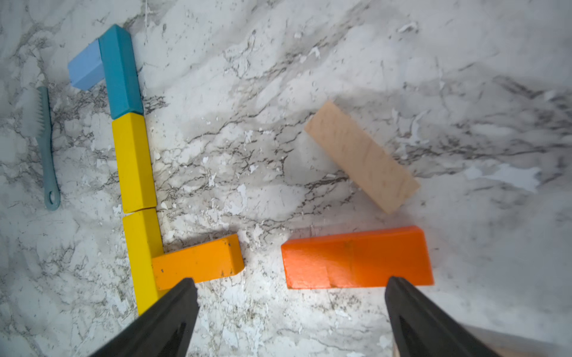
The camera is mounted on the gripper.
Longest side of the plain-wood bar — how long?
7.6 cm

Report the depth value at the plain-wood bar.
12.6 cm

